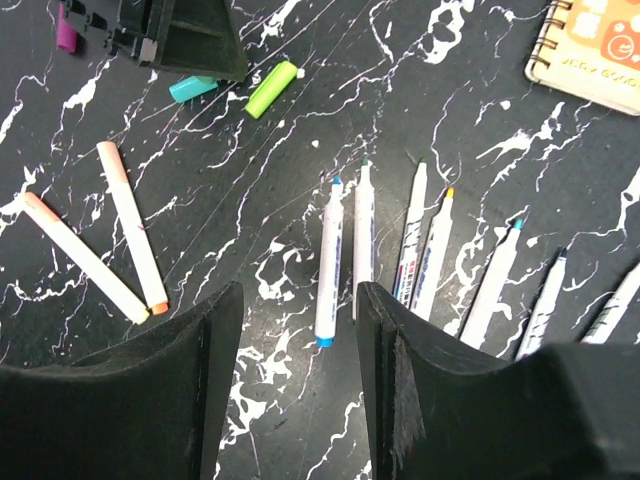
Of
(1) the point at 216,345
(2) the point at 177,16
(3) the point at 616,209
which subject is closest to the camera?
(1) the point at 216,345

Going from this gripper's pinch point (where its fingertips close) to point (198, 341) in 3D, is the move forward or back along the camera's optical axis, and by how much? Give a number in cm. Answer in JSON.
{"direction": "back", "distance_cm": 6.0}

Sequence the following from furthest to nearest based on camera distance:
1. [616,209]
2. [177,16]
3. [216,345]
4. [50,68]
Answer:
[50,68], [616,209], [177,16], [216,345]

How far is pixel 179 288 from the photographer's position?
0.271 meters

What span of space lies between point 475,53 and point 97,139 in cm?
26.3

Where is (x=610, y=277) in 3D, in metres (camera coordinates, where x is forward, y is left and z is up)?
(0.249, -0.186, -0.022)

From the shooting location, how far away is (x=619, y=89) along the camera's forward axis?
0.779 ft

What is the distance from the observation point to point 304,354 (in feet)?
0.869

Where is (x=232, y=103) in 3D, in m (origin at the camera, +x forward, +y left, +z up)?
(0.266, 0.060, 0.095)

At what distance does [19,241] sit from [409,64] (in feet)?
0.982

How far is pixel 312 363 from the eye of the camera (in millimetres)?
265

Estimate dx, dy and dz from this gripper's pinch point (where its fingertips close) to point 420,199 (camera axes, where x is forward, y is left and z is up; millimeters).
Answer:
(101, -72, 45)

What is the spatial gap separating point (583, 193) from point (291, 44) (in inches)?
8.44

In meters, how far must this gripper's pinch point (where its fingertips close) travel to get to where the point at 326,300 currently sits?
0.110

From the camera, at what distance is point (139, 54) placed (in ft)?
0.561

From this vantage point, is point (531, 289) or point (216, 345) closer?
point (216, 345)

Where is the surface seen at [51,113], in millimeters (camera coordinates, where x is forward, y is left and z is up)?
(276, 191, 93)

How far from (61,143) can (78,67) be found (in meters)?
0.055

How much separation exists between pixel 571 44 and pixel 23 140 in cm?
37.1

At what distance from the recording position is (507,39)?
0.252m

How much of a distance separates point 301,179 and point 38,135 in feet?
0.630

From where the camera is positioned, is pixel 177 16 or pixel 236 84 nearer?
pixel 177 16

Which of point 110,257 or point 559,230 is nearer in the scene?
point 559,230

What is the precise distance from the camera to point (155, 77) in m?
0.270

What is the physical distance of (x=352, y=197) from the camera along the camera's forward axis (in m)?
0.261

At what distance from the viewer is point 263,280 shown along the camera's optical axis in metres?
0.266

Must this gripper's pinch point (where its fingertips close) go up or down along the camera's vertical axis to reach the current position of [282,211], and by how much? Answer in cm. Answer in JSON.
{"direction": "up", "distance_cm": 3.8}
